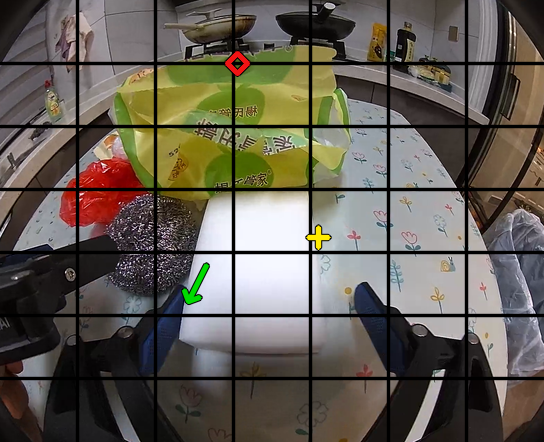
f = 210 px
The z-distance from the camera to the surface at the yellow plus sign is 15.8 cm.
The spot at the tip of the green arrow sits 9.8 cm from the camera.
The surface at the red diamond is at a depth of 7.9 cm.
